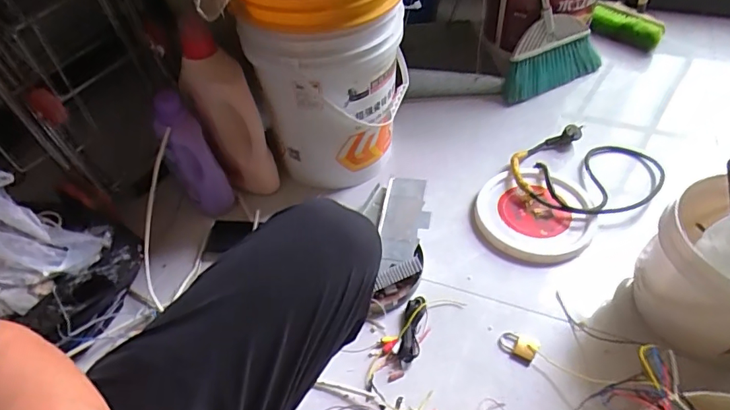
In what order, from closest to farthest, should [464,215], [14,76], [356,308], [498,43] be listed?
[356,308] → [14,76] → [464,215] → [498,43]

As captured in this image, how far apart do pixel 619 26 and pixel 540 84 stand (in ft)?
1.268

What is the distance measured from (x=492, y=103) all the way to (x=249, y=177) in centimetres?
65.0

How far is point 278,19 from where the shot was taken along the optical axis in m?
0.750

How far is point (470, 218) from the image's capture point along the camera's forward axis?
1.016 meters

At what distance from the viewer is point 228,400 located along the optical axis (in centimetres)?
38.6

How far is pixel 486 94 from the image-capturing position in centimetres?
128.0

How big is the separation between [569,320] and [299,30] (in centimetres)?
66.3

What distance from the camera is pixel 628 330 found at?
85.5 centimetres

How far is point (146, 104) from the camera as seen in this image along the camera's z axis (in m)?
0.928

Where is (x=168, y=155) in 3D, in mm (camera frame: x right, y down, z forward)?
(-380, -95, 934)

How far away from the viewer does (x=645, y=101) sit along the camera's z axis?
66.26 inches

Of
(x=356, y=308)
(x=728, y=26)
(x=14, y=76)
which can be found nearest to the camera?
(x=356, y=308)

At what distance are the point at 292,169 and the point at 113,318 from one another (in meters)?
0.455

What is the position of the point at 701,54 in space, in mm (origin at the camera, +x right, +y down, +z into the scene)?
(1059, -474, 1614)

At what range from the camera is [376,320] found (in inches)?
33.84

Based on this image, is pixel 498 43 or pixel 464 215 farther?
pixel 498 43

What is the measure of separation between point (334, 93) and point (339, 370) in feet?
1.559

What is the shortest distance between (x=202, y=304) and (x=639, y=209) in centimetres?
90.3

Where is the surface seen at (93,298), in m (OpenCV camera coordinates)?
(-0.443, 0.154, 0.774)

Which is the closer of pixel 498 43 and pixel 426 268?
pixel 426 268

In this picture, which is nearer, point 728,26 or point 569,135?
point 569,135

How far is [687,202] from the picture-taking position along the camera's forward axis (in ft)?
2.561
